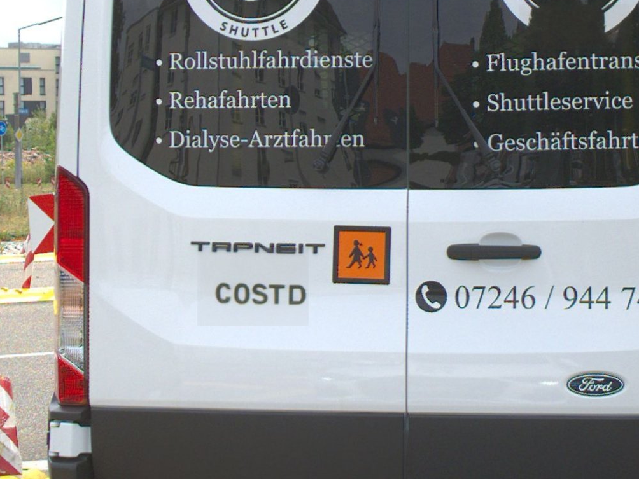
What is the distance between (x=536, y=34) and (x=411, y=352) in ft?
2.73

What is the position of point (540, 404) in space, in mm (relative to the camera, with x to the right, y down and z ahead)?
(540, 400, 5357)

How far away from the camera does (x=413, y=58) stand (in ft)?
17.6

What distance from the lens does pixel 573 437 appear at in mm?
5352

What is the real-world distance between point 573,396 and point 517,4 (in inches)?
38.2

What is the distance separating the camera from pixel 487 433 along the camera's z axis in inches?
212

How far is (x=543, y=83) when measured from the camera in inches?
211

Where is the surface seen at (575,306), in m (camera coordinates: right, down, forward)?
(0.63, 0.16, 5.37)

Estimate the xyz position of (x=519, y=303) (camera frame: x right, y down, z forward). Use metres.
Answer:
(0.49, 0.16, 5.40)

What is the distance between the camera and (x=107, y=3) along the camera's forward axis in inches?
220

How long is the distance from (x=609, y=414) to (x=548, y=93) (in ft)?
2.66

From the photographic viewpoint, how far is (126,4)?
223 inches

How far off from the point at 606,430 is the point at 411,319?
1.79 ft

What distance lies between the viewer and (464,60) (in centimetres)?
543

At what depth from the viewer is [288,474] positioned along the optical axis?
551 centimetres

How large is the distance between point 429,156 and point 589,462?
841 mm

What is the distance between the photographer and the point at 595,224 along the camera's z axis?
540 cm

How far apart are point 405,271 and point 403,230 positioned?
101 mm
